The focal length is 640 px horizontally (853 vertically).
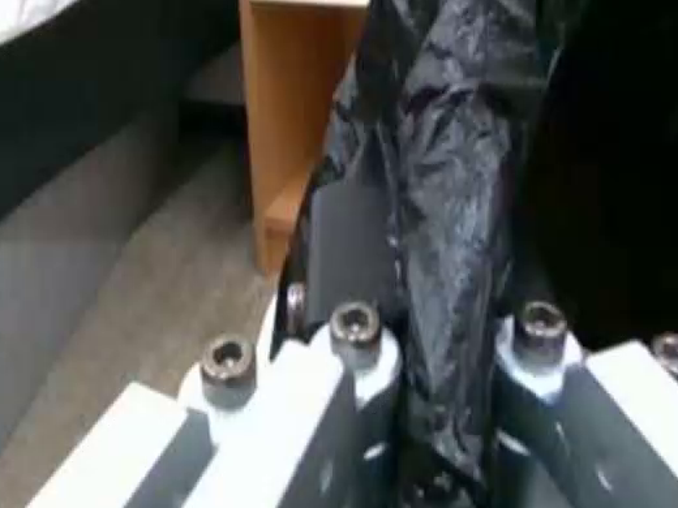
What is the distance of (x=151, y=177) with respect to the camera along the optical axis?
3.211 ft

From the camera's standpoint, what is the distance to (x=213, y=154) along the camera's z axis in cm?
113.3

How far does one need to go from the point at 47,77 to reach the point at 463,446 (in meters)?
0.580

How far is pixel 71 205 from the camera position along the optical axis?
2.370ft

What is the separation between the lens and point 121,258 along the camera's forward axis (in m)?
0.880

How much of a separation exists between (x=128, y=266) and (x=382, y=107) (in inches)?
31.56

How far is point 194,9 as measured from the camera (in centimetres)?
79.9

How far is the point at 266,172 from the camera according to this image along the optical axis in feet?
2.696

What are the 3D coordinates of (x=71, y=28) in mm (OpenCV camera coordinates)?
(-251, -159, 587)

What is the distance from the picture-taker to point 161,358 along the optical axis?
29.23 inches

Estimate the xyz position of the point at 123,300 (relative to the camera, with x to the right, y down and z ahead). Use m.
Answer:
(-0.273, 0.042, 0.817)

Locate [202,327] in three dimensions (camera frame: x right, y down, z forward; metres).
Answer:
(-0.164, 0.065, 0.781)

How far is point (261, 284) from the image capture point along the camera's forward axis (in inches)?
33.30

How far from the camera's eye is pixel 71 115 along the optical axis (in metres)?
0.621
